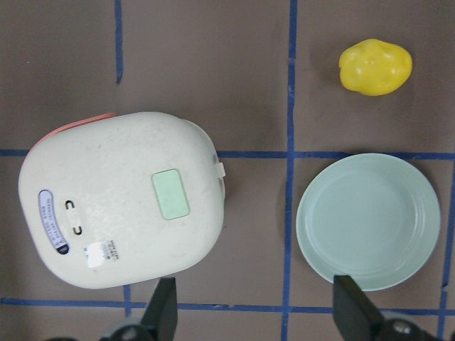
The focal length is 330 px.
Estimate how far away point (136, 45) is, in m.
0.465
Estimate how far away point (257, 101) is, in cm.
46.9
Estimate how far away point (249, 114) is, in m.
0.471
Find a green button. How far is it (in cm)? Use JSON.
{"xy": [168, 185], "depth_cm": 29.8}
